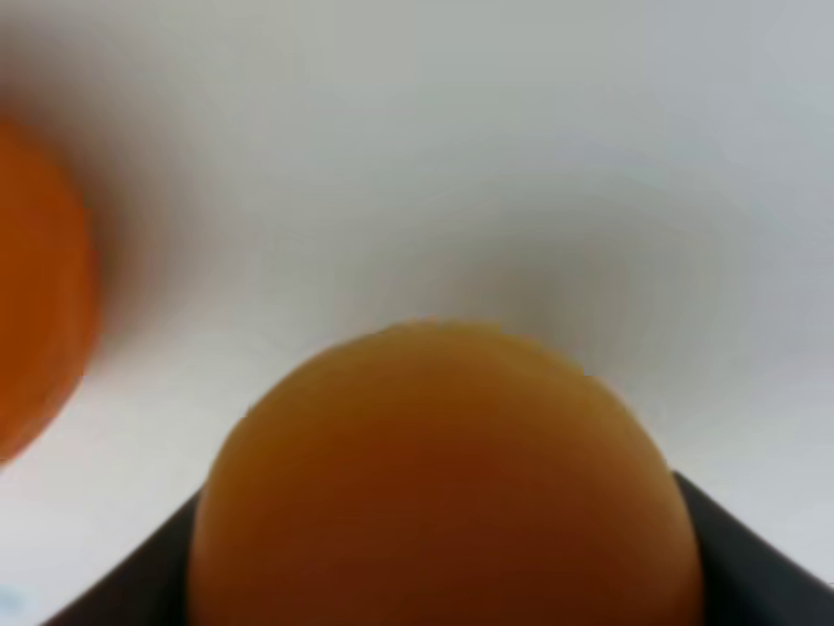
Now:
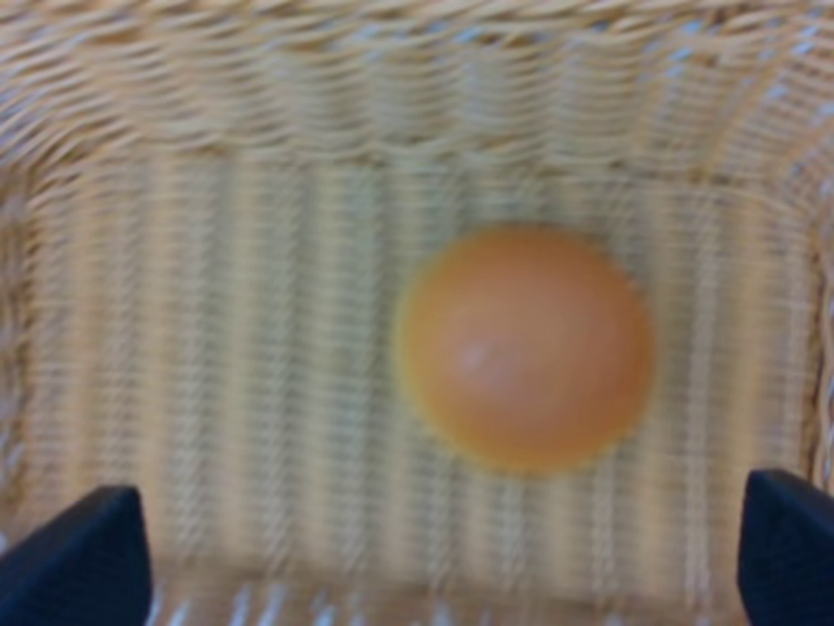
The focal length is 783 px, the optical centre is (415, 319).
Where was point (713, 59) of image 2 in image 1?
out of view
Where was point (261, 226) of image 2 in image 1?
out of view
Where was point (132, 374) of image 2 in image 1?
out of view
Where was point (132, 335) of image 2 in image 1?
out of view
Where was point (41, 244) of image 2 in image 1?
out of view
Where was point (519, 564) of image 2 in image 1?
out of view
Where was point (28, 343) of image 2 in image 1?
out of view
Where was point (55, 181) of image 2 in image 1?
out of view
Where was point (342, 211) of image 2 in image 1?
out of view
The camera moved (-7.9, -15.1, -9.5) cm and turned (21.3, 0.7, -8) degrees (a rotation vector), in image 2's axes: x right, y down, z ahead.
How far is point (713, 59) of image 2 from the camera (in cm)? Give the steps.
Same point in image 1: out of view, so can't triangulate
Estimated depth: about 18.9 cm
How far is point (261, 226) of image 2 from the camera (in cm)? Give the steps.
Same point in image 1: out of view, so can't triangulate
Estimated depth: about 23.2 cm
